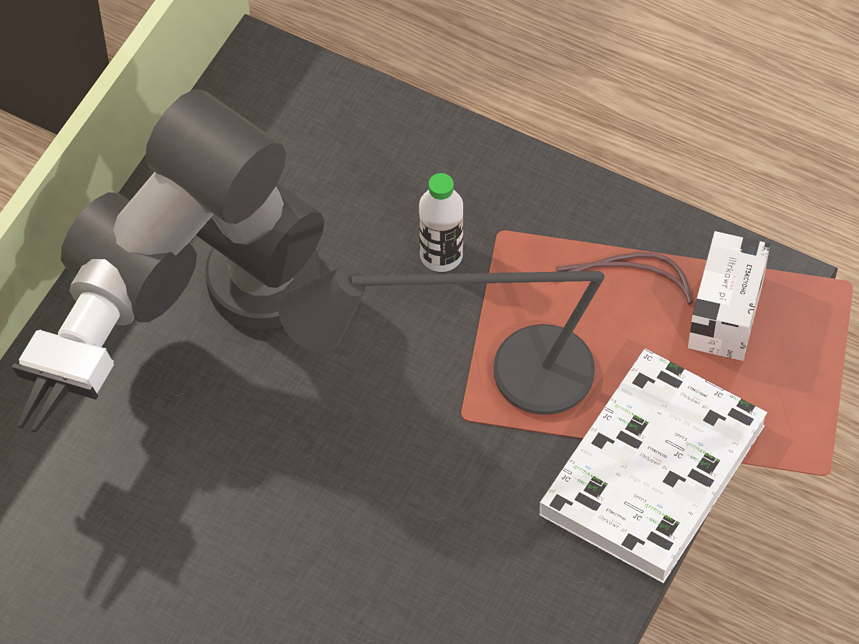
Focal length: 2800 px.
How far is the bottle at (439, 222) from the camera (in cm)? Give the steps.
Physical size ~ 5.3 cm
Edge pixels: (419, 222), (462, 222)
Apparent size = 462 - 419 = 43 px
Depth = focal length * physical size / apparent size = 2800 * 5.3 / 43 = 345.1 cm
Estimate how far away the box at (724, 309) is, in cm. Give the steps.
Physical size ~ 14.7 cm
Edge pixels: (713, 353), (743, 237)
Apparent size = sqrt((743 - 713)**2 + (353 - 237)**2) = 120 px
Depth = focal length * physical size / apparent size = 2800 * 14.7 / 120 = 343.0 cm
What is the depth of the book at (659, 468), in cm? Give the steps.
Physical size ~ 17.5 cm
Edge pixels: (593, 425), (714, 503)
Apparent size = sqrt((714 - 593)**2 + (503 - 425)**2) = 144 px
Depth = focal length * physical size / apparent size = 2800 * 17.5 / 144 = 340.3 cm
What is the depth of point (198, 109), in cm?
318.0
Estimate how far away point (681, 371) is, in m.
3.411
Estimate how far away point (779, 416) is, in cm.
341.7
